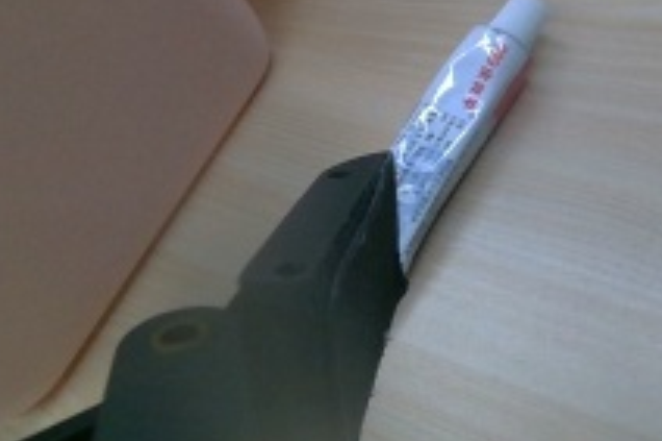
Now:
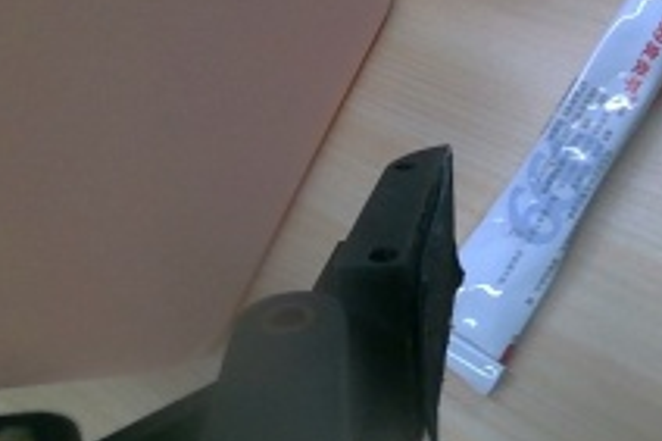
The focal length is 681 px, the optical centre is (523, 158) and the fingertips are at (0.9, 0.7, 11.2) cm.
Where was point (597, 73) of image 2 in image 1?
[440, 96]
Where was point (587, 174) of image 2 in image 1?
[432, 186]
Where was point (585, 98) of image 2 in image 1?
[428, 117]
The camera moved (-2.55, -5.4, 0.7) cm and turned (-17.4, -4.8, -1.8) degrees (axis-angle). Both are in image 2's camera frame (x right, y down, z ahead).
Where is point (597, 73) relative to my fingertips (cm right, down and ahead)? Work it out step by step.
Match in image 1: (440, 96)
Lens distortion: small
Corrected for the turn = (440, 96) rotated by (17.4, 4.8, 1.8) degrees = (499, -126)
Shift in y = -126 − 73 = -199 px
Pixels from centre = -126 − 158 = -284 px
Depth = (focal length × move down − pixels from centre × move ahead) / shift = (681 × (-5.4) − (-284) × 0.7) / (-199) = (-3677.4 − (-198.8)) / (-199) = -3478.6 / (-199) = 17.5 cm
Right of the camera = (x − centre x) × depth / focal length = (597 − 523) × 17.5 / 681 = 1.9 cm
Down from the camera = (y − centre y) × depth / focal length = (73 − 158) × 17.5 / 681 = -2.2 cm
From the fingertips = (right, down, depth) − fingertips = (1.9, -2.2, 17.5) − (0.9, 0.7, 11.2) = (1.0, -2.9, 6.3) cm
Would closing now pinch that exact spot? no
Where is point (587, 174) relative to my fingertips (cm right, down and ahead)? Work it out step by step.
Match in image 1: (432, 186)
Lens distortion: small
Corrected for the turn = (432, 186) rotated by (17.4, 4.8, 1.8) degrees = (490, -27)
Shift in y = -27 − 174 = -201 px
Pixels from centre = -27 − 158 = -185 px
Depth = (focal length × move down − pixels from centre × move ahead) / shift = (681 × (-5.4) − (-185) × 0.7) / (-201) = (-3677.4 − (-129.5)) / (-201) = -3547.9 / (-201) = 17.7 cm
Right of the camera = (x − centre x) × depth / focal length = (587 − 523) × 17.7 / 681 = 1.7 cm
Down from the camera = (y − centre y) × depth / focal length = (174 − 158) × 17.7 / 681 = 0.4 cm
From the fingertips = (right, down, depth) − fingertips = (1.7, 0.4, 17.7) − (0.9, 0.7, 11.2) = (0.8, -0.3, 6.5) cm
Would closing now pinch that exact spot? no
